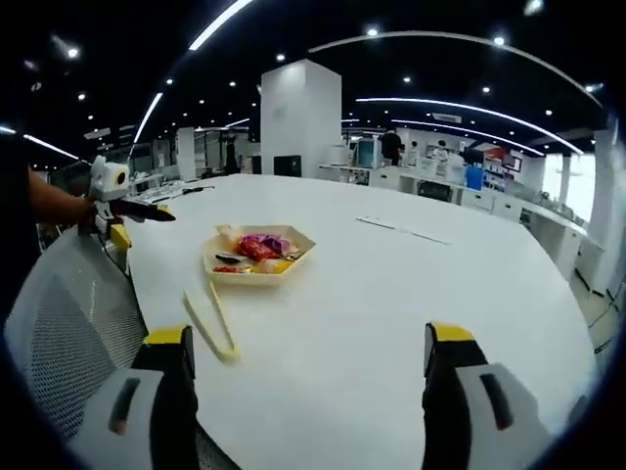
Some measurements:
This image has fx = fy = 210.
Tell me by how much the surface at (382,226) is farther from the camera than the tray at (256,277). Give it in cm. 26.9cm
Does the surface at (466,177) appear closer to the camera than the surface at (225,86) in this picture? yes
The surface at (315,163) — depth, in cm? 312.1cm
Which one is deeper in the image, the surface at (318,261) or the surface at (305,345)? the surface at (318,261)
